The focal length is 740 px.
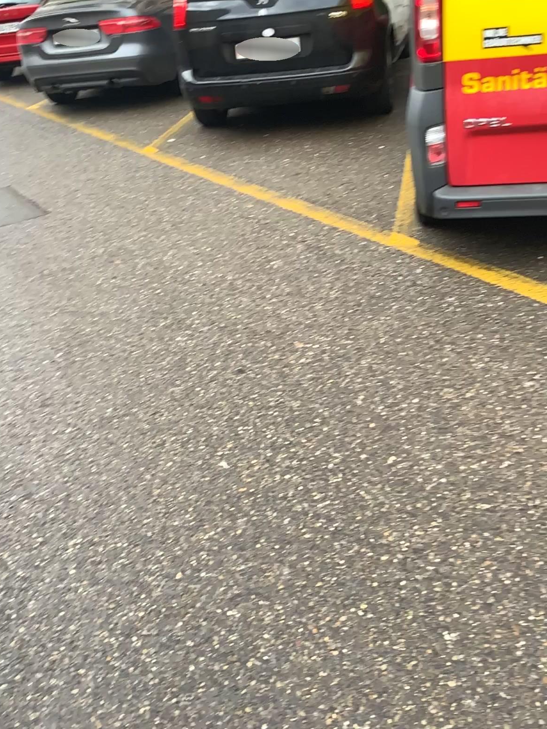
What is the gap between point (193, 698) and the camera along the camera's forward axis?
1727 millimetres

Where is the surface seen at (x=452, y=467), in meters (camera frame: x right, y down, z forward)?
(0.55, 0.32, 2.32)

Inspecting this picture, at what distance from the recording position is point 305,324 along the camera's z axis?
326cm

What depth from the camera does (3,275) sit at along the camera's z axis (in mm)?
4121

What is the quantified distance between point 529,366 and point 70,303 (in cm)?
221

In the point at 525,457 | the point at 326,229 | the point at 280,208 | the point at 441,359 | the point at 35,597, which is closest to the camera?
the point at 35,597

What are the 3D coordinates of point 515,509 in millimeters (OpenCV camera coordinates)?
(686, 413, 2133)

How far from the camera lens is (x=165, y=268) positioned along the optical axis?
13.1ft

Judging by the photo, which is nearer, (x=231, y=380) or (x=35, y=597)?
(x=35, y=597)

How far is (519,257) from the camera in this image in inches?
142

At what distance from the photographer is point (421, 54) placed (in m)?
3.09

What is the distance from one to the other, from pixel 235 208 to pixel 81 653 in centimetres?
332

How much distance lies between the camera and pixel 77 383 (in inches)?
119

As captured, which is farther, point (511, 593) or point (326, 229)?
point (326, 229)

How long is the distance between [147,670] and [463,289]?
2.23m

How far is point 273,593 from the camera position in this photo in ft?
6.46

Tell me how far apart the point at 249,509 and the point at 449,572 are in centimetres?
62

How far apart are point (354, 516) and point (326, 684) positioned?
555 mm

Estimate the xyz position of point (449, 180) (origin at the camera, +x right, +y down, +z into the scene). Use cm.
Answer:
(78, -82, 332)

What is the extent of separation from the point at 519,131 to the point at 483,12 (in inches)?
20.2

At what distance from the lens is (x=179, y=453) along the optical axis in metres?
2.54

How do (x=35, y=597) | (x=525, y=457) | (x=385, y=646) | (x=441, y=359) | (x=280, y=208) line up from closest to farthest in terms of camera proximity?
(x=385, y=646), (x=35, y=597), (x=525, y=457), (x=441, y=359), (x=280, y=208)

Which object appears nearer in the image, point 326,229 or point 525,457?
point 525,457
